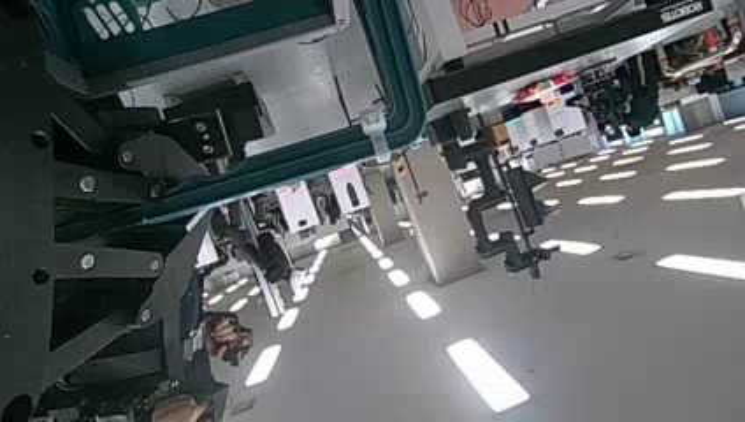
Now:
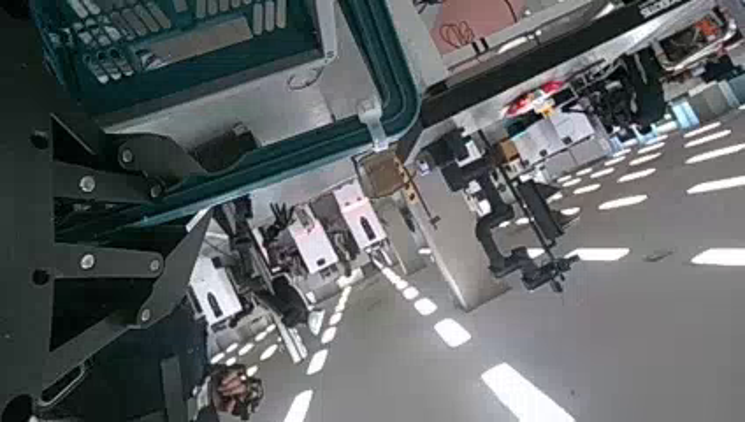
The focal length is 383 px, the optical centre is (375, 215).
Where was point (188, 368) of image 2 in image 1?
[187, 312]
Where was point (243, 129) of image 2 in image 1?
[243, 78]
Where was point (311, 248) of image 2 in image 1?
[294, 208]
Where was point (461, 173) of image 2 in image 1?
[460, 152]
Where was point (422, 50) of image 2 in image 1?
[443, 23]
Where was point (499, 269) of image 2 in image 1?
[485, 251]
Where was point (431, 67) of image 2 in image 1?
[451, 41]
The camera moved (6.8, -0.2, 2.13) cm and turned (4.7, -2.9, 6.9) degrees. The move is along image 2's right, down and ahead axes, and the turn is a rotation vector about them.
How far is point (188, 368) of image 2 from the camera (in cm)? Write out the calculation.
In image 1: (187, 312)
Lens distortion: small
Corrected for the turn = (187, 312) rotated by (-4.7, 2.9, -6.9) degrees = (221, 365)
Parallax in x = 221 - 188 = 33 px
Pixels from centre = 221 - 375 = -154 px
Depth = (focal length * move right - pixels from centre * move ahead) / parallax = (383 * 6.8 - (-154) * 2.13) / 33 = (2604.4 - (-328.02)) / 33 = 2932.42 / 33 = 88.9 cm
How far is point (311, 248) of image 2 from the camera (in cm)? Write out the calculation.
In image 1: (294, 208)
Lens distortion: small
Corrected for the turn = (294, 208) rotated by (-4.7, 2.9, -6.9) degrees = (315, 248)
Parallax in x = 315 - 311 = 4 px, too small to triangulate
Depth by eye: about 599.8 cm
